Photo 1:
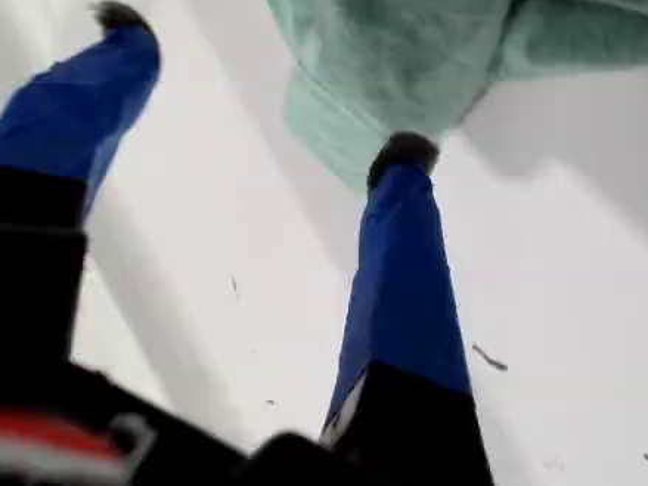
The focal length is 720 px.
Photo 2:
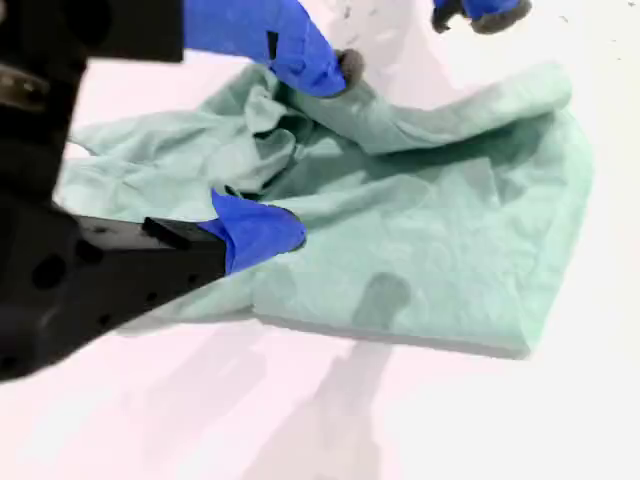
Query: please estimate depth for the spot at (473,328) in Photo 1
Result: 23.2 cm.
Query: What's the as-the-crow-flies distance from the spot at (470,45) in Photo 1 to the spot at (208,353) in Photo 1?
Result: 23.1 cm.
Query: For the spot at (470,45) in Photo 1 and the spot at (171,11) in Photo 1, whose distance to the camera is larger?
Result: The spot at (171,11) in Photo 1.
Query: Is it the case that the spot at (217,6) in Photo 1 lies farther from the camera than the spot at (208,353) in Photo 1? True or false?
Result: False.
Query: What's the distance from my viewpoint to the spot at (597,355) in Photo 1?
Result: 20.3 cm.
